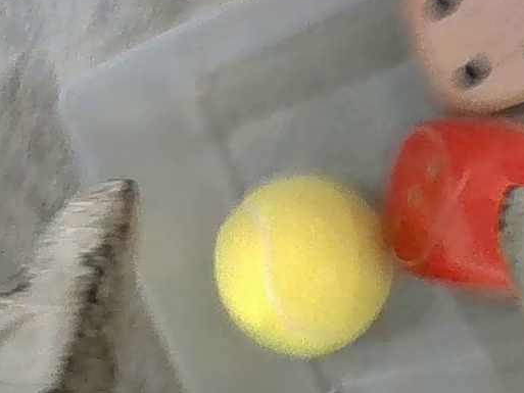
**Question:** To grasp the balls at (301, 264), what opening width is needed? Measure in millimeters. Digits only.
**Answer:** 65

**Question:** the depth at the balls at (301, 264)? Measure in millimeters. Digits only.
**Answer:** 226

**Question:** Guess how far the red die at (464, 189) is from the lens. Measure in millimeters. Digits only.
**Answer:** 209

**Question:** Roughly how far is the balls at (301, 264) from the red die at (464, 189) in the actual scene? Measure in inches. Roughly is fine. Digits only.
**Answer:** 2

